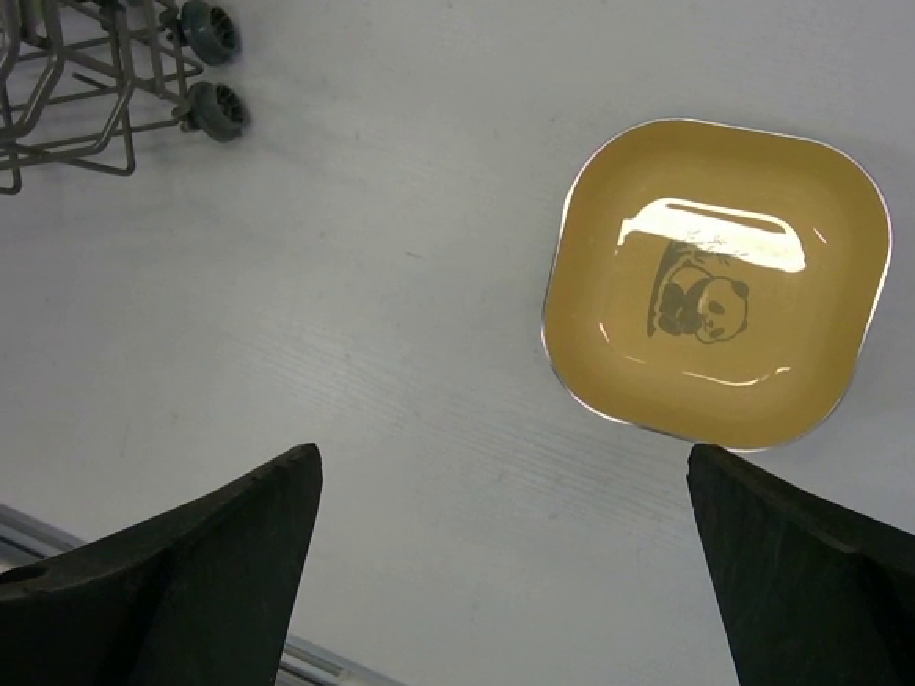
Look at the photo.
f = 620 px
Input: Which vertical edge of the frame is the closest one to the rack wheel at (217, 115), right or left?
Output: left
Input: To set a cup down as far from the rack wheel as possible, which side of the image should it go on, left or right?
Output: right
